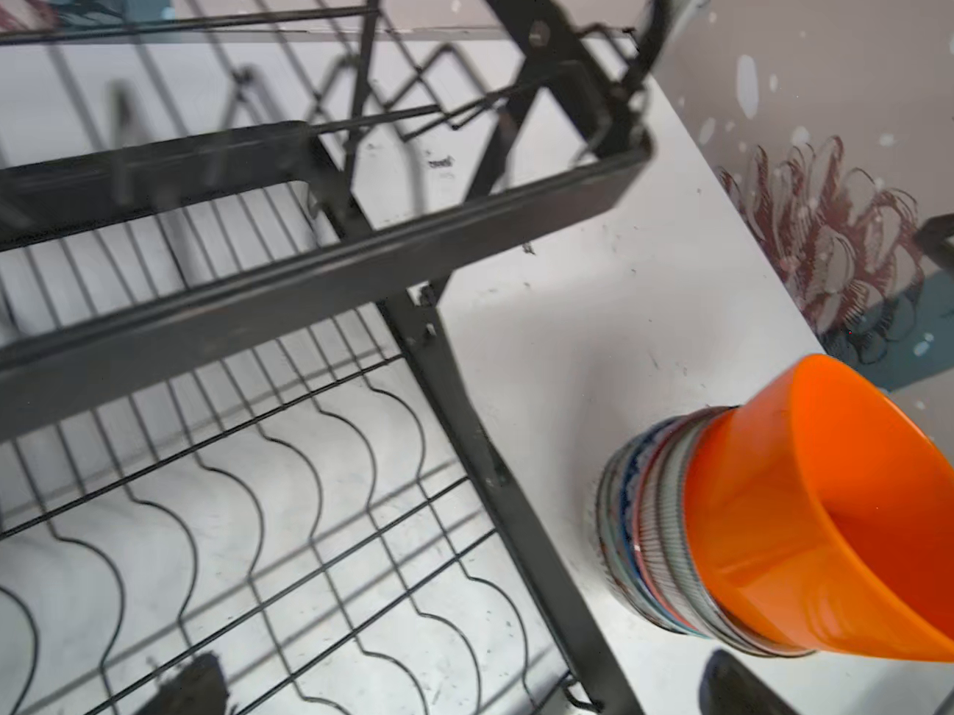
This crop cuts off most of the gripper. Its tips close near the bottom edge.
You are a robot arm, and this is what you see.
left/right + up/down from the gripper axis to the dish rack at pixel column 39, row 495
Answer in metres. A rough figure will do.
left by 0.21 m, then down by 0.07 m
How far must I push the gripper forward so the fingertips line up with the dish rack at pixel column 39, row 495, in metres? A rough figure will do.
about 0.14 m
